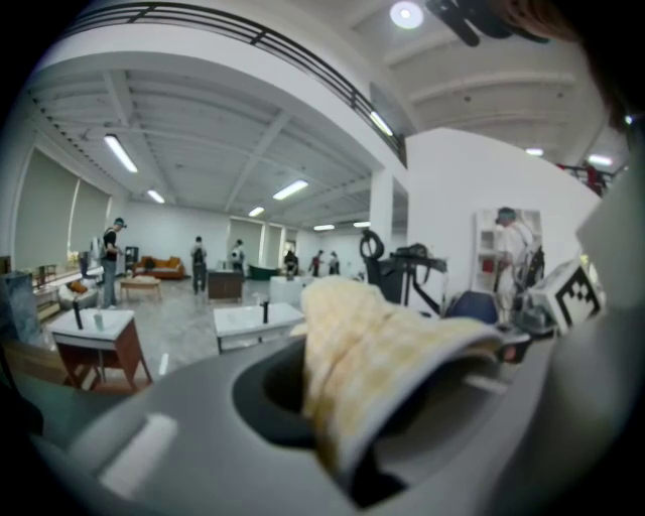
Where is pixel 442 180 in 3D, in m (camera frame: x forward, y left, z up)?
(2.049, -2.061, 1.337)

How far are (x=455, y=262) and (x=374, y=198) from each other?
1.602 meters

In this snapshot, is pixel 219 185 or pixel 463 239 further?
pixel 219 185

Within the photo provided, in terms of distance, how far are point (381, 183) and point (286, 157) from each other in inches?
62.30

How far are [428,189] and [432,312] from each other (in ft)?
7.336

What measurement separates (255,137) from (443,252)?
3.304m

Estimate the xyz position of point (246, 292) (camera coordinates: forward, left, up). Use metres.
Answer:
(4.052, 2.219, -0.999)

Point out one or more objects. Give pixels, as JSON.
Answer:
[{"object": "clothing", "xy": [373, 353]}]

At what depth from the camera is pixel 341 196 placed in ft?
10.641

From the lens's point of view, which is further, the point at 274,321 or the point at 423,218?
the point at 423,218

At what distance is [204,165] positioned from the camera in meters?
2.227

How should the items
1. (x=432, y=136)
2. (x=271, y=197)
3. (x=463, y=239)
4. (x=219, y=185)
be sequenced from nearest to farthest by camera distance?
1. (x=463, y=239)
2. (x=432, y=136)
3. (x=219, y=185)
4. (x=271, y=197)

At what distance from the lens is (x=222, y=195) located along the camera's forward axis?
3666mm

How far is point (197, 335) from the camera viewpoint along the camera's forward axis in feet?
5.556

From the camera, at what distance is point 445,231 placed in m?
2.039

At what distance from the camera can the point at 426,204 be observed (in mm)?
2279

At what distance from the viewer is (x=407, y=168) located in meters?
2.520

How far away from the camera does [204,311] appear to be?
7.946ft
